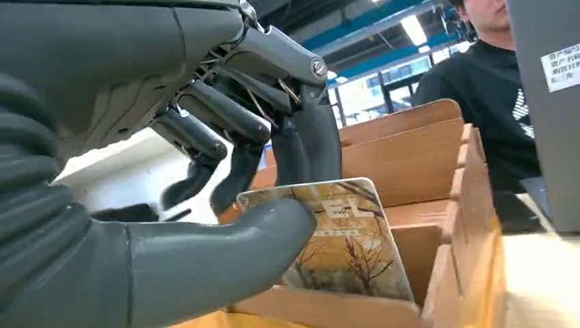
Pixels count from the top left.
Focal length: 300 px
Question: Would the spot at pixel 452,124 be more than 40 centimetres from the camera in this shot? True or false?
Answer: False.

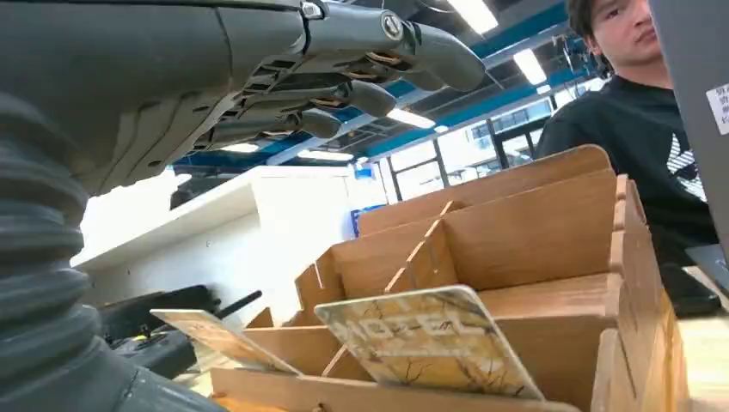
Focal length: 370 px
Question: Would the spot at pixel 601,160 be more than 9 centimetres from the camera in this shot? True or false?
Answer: True.

